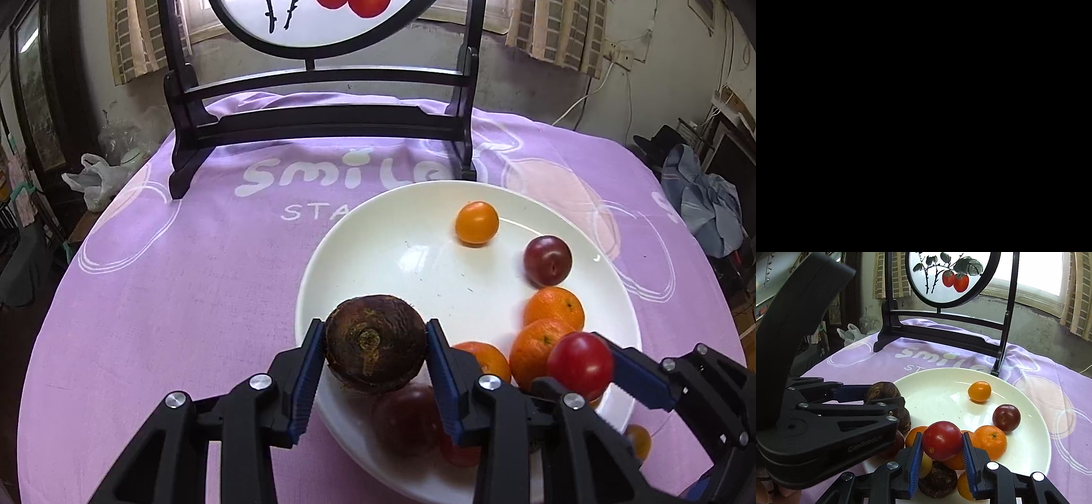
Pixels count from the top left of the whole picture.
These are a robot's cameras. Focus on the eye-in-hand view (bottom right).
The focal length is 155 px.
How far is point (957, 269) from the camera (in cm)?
23.8
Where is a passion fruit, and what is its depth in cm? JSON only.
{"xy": [882, 391], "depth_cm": 15.3}
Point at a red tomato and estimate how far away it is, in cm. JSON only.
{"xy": [942, 440], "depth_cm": 10.1}
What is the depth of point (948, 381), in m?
0.280
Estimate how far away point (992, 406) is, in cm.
25.0
